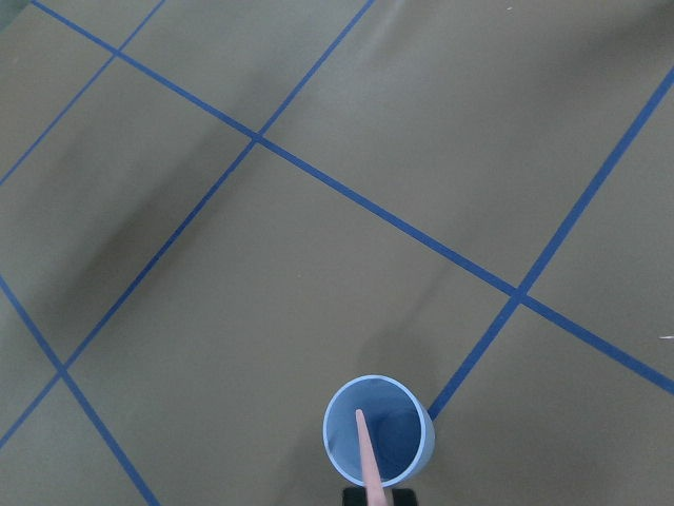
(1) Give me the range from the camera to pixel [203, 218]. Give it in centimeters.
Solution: 64.5 centimeters
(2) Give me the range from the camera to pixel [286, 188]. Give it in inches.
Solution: 24.3 inches
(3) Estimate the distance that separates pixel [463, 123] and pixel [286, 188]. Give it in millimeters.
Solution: 227 millimeters
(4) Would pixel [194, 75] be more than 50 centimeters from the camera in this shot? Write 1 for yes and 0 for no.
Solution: 1
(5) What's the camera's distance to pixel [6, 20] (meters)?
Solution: 1.087 meters
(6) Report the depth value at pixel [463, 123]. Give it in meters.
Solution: 0.562 meters
